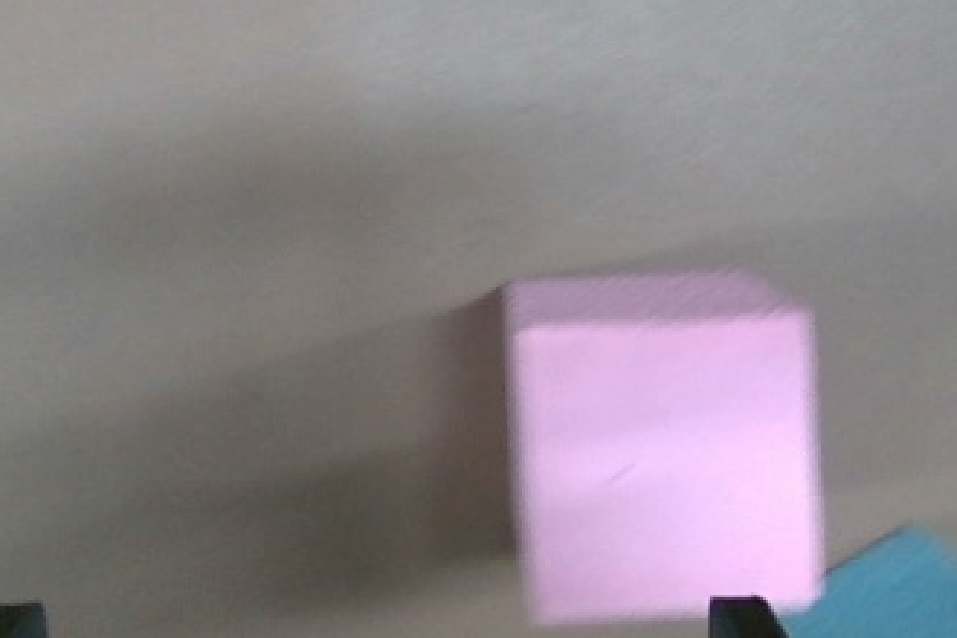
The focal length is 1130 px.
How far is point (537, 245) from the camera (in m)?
0.286
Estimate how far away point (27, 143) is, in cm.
28.4
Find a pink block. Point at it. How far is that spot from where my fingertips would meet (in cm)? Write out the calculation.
Where the fingertips would meet: at (382, 613), depth: about 16.4 cm
Pink block: at (665, 387), depth: about 22.9 cm
Ahead = object depth - fingertip depth = 22.9 - 16.4 = 6.5 cm
Right of the fingertips: about 5.4 cm
Down from the fingertips: about -2.3 cm
Total distance = sqrt(ahead^2 + right^2 + down^2) = sqrt(6.5^2 + 5.4^2 + (-2.3)^2) = 8.8 cm
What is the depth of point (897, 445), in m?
0.290
